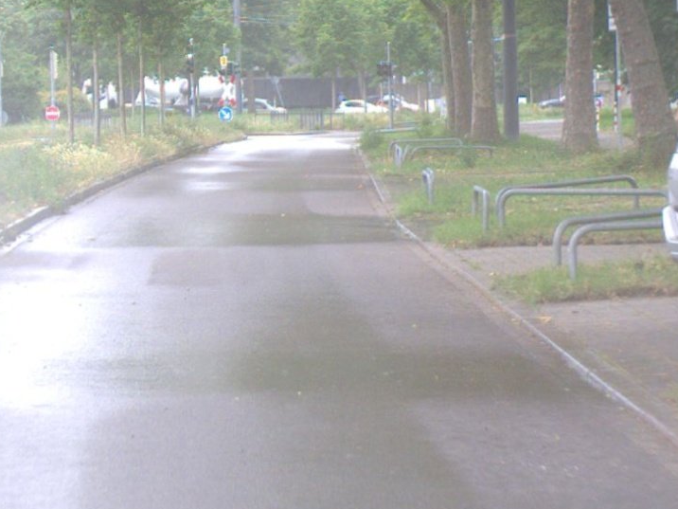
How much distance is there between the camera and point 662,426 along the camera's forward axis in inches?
601

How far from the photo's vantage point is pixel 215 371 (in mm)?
17804

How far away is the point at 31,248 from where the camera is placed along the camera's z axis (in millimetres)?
30254

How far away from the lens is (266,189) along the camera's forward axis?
14296 millimetres

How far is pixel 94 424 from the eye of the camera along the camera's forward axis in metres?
14.9

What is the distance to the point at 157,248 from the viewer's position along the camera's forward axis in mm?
30506

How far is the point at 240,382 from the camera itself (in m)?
17.0

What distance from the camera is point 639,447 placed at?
14.3m
